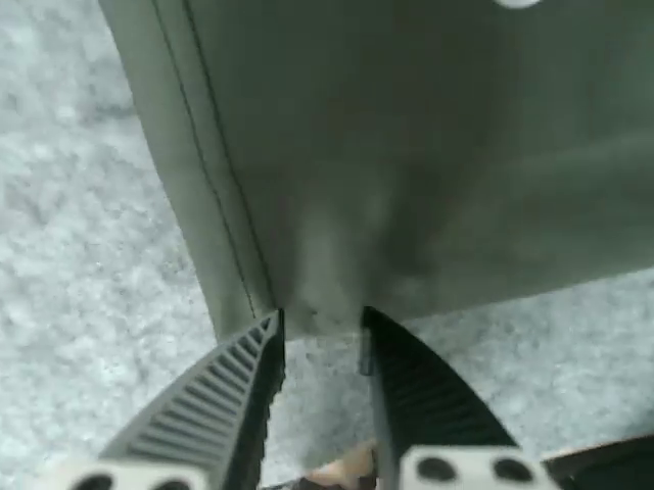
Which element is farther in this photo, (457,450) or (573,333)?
(573,333)

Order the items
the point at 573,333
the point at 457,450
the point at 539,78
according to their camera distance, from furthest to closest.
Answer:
1. the point at 573,333
2. the point at 539,78
3. the point at 457,450

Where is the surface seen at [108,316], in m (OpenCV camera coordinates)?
(-0.059, 0.021, 0.131)

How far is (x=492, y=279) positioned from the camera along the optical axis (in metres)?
0.139

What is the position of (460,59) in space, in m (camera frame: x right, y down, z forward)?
(0.033, -0.042, 0.108)

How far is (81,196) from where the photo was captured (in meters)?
0.111

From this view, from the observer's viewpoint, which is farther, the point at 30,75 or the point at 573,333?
the point at 573,333

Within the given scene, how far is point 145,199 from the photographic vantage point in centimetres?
11.3

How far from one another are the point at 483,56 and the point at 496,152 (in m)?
0.025

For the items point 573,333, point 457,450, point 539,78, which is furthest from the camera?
point 573,333

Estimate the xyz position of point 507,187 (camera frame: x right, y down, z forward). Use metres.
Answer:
(0.051, -0.015, 0.125)

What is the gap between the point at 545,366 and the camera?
0.160m

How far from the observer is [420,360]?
0.345ft

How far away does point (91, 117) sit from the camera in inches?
3.98

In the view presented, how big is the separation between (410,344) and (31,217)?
0.096 meters

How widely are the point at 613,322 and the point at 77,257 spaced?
0.162m

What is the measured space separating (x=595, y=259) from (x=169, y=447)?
124 mm

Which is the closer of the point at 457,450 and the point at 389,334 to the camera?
the point at 457,450

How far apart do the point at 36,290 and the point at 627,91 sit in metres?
0.158

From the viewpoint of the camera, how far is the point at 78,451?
6.28 inches

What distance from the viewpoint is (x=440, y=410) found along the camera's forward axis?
0.294 feet

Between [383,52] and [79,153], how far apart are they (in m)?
0.072

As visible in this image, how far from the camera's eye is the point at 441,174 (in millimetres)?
122
